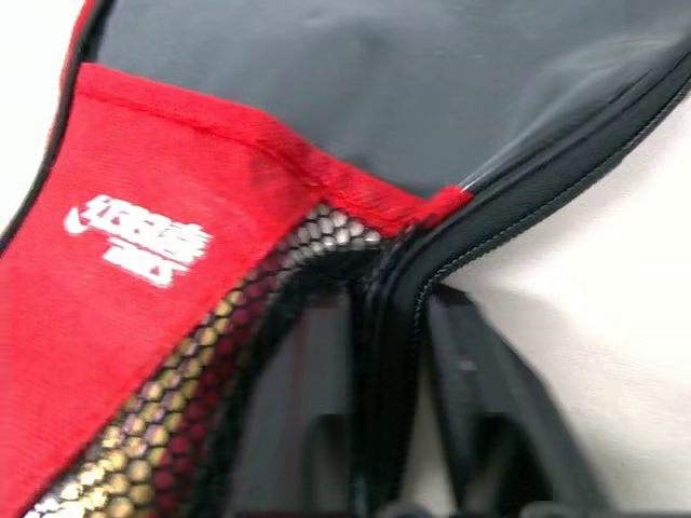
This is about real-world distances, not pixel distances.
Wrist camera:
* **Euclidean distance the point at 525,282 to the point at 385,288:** 3 centimetres
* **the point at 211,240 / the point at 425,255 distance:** 4 centimetres
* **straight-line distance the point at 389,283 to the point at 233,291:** 3 centimetres
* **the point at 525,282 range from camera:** 10 centimetres
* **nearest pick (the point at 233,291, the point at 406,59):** the point at 233,291
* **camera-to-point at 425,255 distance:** 8 centimetres
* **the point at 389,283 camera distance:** 8 centimetres
